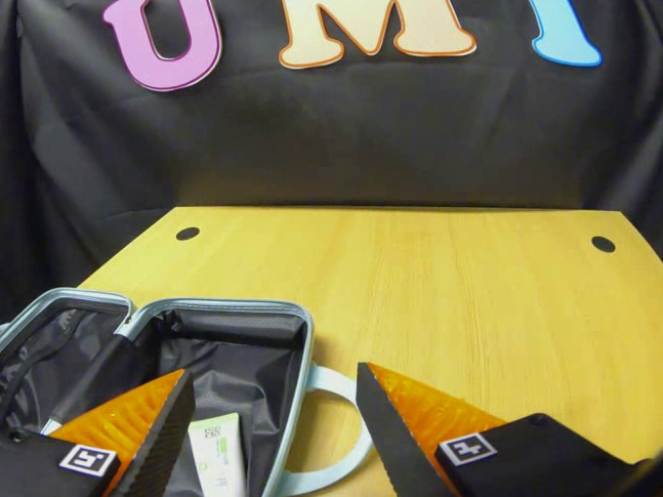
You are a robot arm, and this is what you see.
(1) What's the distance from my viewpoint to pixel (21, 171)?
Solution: 52.6 centimetres
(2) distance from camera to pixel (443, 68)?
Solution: 47.0 centimetres
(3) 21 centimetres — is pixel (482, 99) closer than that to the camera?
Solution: no
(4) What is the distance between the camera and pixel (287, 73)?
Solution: 50.1 centimetres
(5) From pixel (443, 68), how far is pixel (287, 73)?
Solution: 27.9 centimetres
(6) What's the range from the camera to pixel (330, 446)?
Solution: 26.4 centimetres
